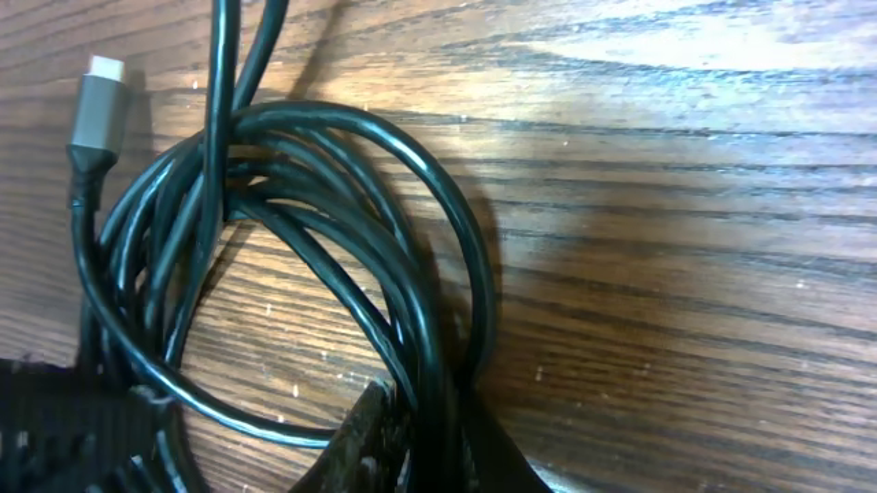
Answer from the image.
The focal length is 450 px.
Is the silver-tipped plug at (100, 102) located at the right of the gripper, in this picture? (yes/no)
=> No.
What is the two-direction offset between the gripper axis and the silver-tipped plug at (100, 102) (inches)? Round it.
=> Left: 4 inches; up: 2 inches.
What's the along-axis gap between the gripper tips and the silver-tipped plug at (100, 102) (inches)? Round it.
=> Approx. 2 inches.
